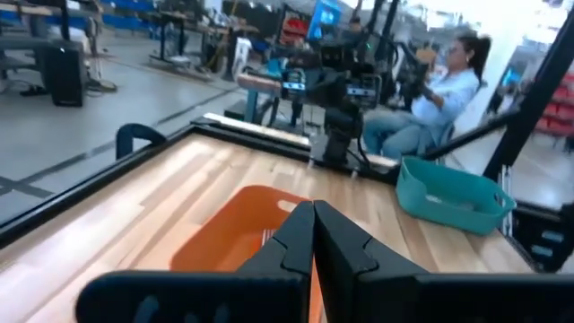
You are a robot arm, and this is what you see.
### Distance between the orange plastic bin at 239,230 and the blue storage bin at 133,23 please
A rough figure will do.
603 centimeters

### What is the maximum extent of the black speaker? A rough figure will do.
62 centimeters

